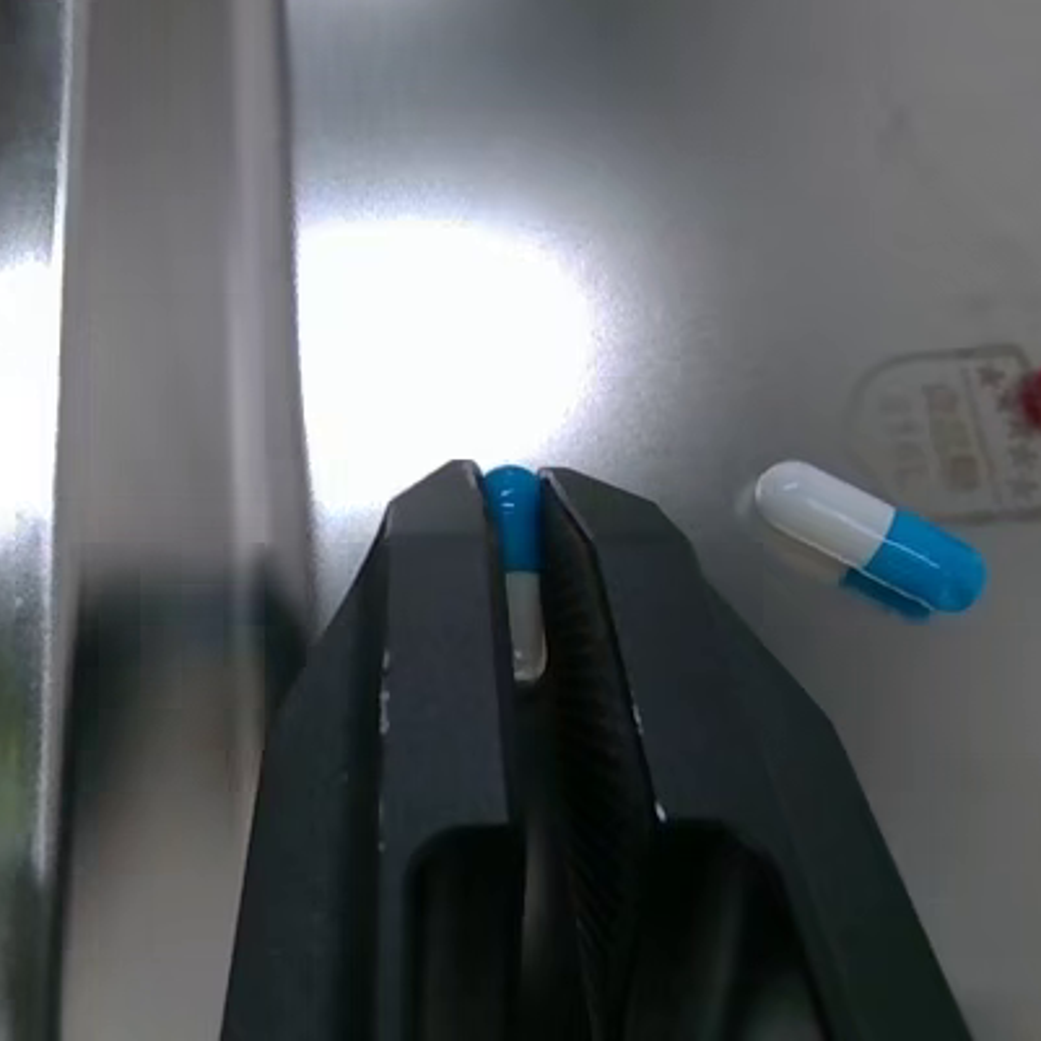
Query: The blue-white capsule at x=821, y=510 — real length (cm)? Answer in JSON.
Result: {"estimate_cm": 2.4}
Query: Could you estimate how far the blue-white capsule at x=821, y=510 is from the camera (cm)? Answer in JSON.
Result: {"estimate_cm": 10.2}
